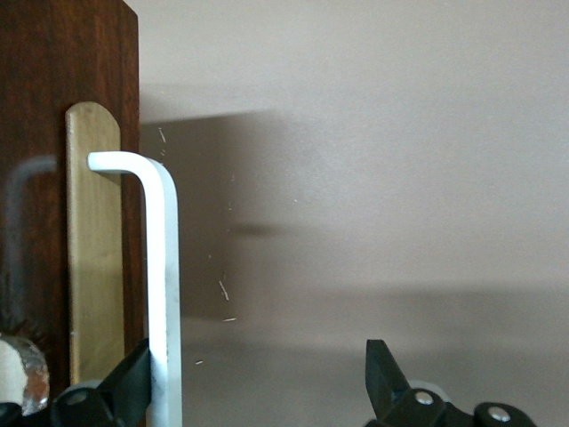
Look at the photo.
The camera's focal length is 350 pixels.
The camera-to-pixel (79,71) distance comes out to 5.9 inches.
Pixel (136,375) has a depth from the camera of 5.0 inches.
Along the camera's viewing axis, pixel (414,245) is 10.1 inches out.
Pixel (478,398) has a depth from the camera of 9.8 inches.
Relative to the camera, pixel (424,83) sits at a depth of 9.9 inches.
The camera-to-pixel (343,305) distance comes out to 10.5 inches.
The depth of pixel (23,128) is 5.0 inches.
